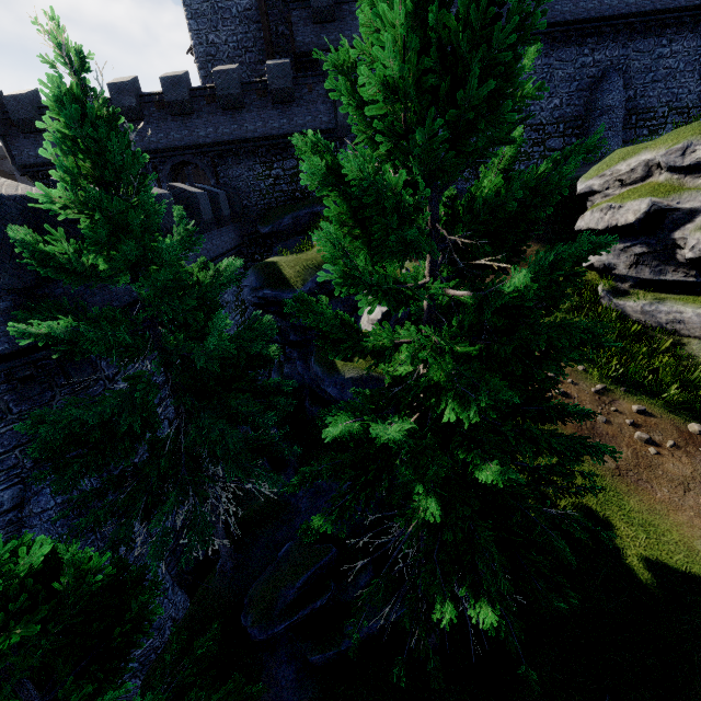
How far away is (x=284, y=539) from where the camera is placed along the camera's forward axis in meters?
11.5

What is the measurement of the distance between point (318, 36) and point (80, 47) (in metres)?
21.0

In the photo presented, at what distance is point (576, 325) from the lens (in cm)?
364

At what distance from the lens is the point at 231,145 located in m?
21.6

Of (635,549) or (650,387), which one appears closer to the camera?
(635,549)

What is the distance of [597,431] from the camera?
31.2 ft

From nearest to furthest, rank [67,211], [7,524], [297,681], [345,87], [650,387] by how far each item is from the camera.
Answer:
[345,87] → [67,211] → [297,681] → [7,524] → [650,387]

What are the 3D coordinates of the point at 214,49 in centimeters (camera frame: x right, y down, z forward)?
(-917, -2021, 2356)

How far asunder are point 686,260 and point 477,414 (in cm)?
1206

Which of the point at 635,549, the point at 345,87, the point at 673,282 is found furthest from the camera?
the point at 673,282

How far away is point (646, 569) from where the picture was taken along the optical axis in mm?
6719

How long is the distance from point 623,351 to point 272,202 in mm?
20974

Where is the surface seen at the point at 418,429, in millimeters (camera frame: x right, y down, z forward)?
(910, 1056, 4660)

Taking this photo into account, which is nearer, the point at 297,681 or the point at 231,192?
the point at 297,681

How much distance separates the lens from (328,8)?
20750mm

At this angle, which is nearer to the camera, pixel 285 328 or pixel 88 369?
pixel 88 369

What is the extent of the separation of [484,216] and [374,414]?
9.78ft

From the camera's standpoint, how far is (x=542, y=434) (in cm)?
501

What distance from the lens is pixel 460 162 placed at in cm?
386

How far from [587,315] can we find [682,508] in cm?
753

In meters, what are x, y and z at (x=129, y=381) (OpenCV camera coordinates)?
(-4.76, 0.67, 7.57)

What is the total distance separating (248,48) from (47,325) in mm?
26936

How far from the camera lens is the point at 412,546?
6.15m
